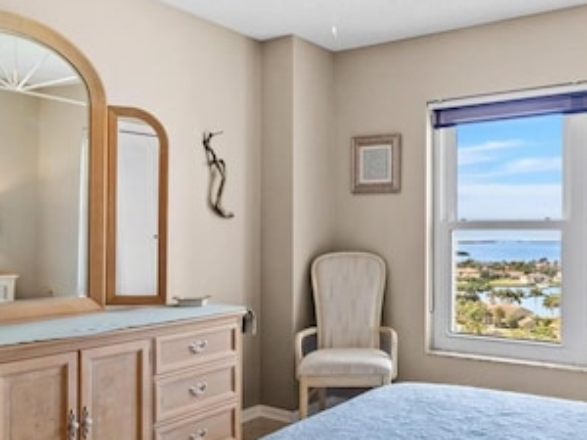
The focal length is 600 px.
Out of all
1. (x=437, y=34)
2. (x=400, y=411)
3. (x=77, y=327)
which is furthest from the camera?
(x=437, y=34)

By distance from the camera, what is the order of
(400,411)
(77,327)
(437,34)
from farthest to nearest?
1. (437,34)
2. (77,327)
3. (400,411)

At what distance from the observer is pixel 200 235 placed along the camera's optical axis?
12.6 ft

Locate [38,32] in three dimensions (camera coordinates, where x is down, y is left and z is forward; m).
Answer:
(-0.84, 1.12, 3.04)

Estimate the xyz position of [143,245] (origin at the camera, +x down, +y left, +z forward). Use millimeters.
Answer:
(148, 777, 3434)

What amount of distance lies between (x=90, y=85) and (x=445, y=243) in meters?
2.24

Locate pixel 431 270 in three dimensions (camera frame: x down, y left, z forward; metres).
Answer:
(0.34, -0.93, 3.91)

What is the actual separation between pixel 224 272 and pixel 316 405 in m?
1.09

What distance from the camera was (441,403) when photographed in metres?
2.02

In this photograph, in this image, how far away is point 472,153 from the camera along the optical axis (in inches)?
150

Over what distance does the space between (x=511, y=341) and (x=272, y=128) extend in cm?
210

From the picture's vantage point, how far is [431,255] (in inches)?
154

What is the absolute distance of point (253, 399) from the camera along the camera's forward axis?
4112 millimetres

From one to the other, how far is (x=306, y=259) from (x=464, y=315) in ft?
3.71

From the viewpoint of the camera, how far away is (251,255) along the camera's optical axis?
13.7 ft

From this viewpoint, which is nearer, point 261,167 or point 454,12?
point 454,12

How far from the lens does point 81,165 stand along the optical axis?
10.5 feet

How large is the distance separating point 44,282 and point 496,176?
2586mm

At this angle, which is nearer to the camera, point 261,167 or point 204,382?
point 204,382

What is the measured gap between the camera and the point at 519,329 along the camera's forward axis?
3.57 m

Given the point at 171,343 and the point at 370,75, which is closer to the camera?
the point at 171,343

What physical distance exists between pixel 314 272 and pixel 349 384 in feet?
2.78

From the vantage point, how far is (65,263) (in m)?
3.13
